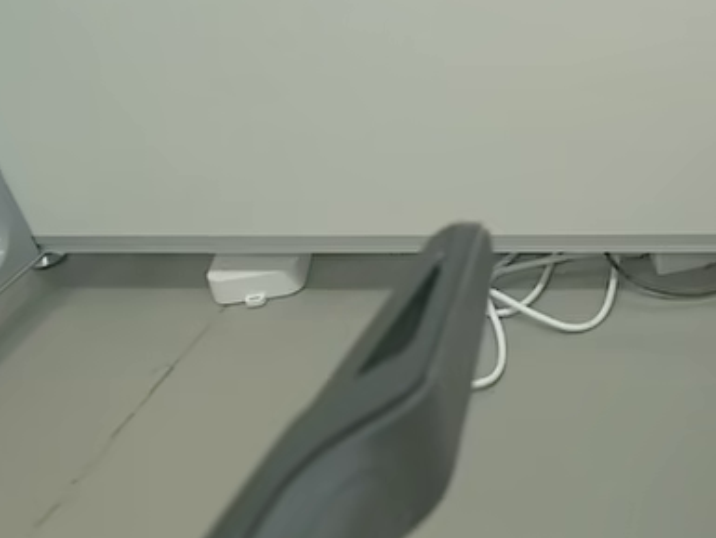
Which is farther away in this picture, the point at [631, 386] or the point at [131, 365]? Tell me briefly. The point at [131, 365] is the farther one.
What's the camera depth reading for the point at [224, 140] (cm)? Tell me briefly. Estimated at 93.2 cm.
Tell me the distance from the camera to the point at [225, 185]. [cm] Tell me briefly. Somewhere near 96.7 cm.
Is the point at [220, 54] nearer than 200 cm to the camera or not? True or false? True.
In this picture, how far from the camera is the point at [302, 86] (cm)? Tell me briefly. About 86.3 cm.
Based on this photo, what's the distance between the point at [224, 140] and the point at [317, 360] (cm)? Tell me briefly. approx 22.3 cm
